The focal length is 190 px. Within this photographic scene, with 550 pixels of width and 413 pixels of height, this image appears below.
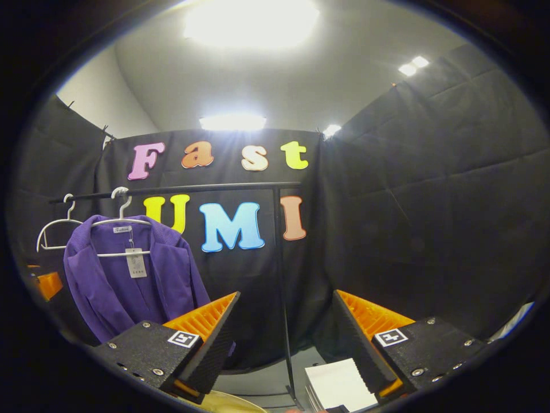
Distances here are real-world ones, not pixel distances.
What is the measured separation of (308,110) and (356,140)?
233.1cm

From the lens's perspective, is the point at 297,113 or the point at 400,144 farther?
the point at 297,113

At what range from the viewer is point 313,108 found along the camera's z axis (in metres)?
2.702

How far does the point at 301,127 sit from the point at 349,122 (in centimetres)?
267.4

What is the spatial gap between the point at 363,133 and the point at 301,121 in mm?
2688

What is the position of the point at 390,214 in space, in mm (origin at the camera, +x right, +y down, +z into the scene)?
(510, 37, 697)

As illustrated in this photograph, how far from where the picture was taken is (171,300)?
1.253 feet

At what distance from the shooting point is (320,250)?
46.38 inches

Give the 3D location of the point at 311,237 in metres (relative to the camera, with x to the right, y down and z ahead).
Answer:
(0.240, 0.231, 1.184)

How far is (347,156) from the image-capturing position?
41.68 inches

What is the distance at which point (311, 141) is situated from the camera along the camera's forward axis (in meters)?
1.433

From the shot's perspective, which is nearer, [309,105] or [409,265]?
[409,265]

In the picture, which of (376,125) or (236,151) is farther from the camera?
(236,151)

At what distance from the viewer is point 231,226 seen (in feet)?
3.442

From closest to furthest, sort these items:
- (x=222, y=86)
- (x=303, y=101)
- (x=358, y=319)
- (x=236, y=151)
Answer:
(x=358, y=319) < (x=236, y=151) < (x=222, y=86) < (x=303, y=101)

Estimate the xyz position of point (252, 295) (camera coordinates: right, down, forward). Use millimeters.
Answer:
(-138, 586, 950)

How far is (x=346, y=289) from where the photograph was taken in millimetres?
958

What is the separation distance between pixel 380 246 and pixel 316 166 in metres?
0.849

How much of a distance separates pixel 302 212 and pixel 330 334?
1039 millimetres

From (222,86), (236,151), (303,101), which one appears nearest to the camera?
(236,151)

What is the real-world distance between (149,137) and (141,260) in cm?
128.7

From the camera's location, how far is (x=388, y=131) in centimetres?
68.5

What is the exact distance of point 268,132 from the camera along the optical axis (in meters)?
1.376
